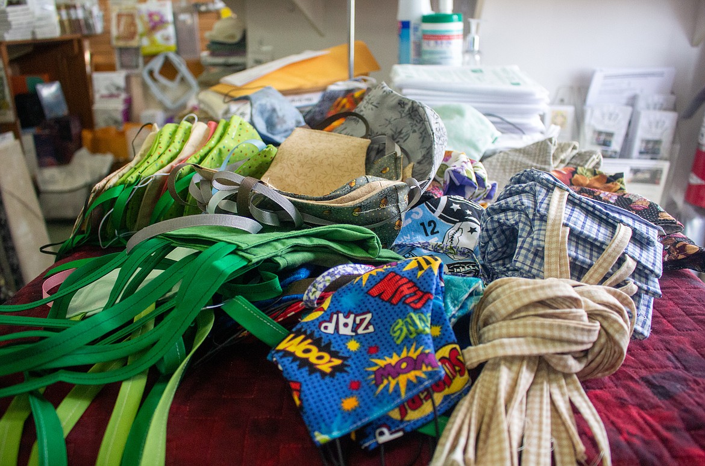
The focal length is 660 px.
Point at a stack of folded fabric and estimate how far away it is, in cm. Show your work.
Position in the image: (584, 238)
Edges: (486, 210), (661, 269)
Size in the image = sqrt((661 - 486)^2 + (269 - 210)^2) = 185 px
Real size ≈ 18.1 cm
Depth = focal length * real size / size in the image = 660 * 18.1 / 185 = 64.6 cm
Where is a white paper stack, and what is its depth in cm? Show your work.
Position in the image: (478, 91)
Edges: (390, 73), (547, 108)
Size in the image = sqrt((547 - 390)^2 + (108 - 73)^2) = 161 px
Real size ≈ 26.5 cm
Depth = focal length * real size / size in the image = 660 * 26.5 / 161 = 108.6 cm
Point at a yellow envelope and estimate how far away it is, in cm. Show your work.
Position in the image: (309, 73)
Edges: (211, 90), (373, 57)
Size in the image = sqrt((373 - 211)^2 + (90 - 57)^2) = 165 px
Real size ≈ 32.9 cm
Depth = focal length * real size / size in the image = 660 * 32.9 / 165 = 131.6 cm
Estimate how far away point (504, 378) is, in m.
0.513
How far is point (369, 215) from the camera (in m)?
0.683
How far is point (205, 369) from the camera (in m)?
0.580
